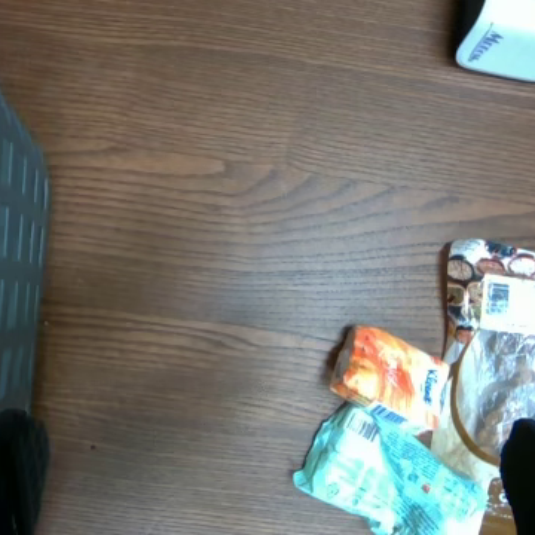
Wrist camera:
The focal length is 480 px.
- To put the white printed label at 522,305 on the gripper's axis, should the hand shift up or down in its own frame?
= Down.
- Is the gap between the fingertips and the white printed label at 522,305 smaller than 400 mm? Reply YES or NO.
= YES.
